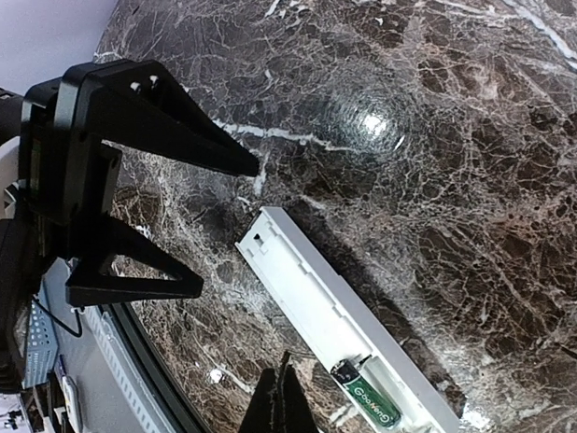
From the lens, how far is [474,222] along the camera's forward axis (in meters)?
0.126

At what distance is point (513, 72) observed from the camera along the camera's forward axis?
11.3 centimetres

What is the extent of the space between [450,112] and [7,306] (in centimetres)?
19.2

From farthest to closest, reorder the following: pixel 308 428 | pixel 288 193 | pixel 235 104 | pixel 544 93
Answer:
1. pixel 235 104
2. pixel 288 193
3. pixel 544 93
4. pixel 308 428

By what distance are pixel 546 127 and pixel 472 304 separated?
0.281 feet

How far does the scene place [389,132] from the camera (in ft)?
0.493

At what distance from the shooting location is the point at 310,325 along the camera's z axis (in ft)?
0.480

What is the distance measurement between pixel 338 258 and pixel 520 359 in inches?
4.16

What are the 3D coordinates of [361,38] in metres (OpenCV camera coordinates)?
(0.042, -0.100, 0.159)

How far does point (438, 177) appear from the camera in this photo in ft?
0.446

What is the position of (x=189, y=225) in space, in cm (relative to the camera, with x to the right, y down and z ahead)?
(-7.7, 0.7, 24.0)

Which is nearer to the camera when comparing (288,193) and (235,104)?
(288,193)

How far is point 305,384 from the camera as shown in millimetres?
172

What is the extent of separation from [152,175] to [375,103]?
21.2 cm

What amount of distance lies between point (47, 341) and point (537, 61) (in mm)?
801

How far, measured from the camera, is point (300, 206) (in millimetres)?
180

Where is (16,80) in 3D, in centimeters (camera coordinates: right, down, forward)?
(-49.5, -25.1, 39.9)

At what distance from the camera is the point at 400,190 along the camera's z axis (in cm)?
14.7

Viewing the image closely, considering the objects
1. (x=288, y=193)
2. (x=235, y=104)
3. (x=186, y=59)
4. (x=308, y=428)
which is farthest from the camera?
(x=186, y=59)

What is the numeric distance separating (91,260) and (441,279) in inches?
7.21

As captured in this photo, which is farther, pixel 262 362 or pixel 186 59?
pixel 186 59

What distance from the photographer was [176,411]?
0.818 ft

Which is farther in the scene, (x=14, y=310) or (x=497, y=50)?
(x=497, y=50)
